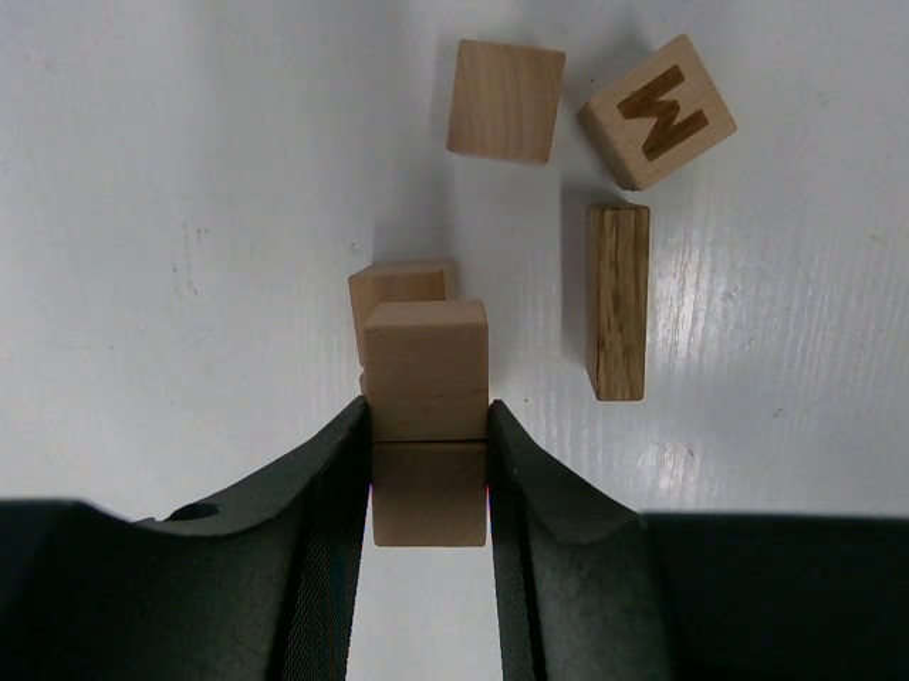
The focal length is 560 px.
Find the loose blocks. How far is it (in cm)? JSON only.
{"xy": [507, 100], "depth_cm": 15.4}
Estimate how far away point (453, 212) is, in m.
0.192
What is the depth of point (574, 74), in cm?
17.6
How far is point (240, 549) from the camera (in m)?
0.057
